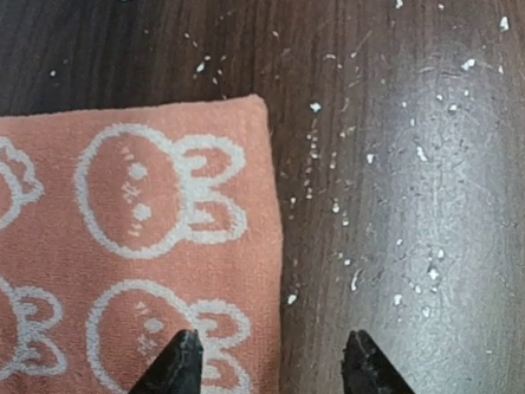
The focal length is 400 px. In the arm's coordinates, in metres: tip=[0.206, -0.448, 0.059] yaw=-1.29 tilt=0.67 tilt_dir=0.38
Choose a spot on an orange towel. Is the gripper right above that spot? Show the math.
Orange towel: at (50, 244)
Going straight down, the gripper lands at: (277, 325)
Gap right in the picture ≈ -0.089 m
Gap up in the picture ≈ 0.024 m
Picture right, in the arm's axes = (cos(yaw), sin(yaw)) = (cos(-1.29), sin(-1.29)) = (0.277, -0.961)
Picture up, in the arm's axes = (-sin(yaw), cos(yaw)) = (0.961, 0.277)
Move = gap right · picture right + gap up · picture up = -0.089 · (0.277, -0.961) + 0.024 · (0.961, 0.277) = (-0.002, 0.092) m
New position = tip + move = (0.206, -0.448) + (-0.002, 0.092) = (0.204, -0.356) m
Distance to move = √((-0.002)² + 0.092²) = 0.092 m
Lined up (within 0.02 m)? 0.092 ≥ 0.02, so no
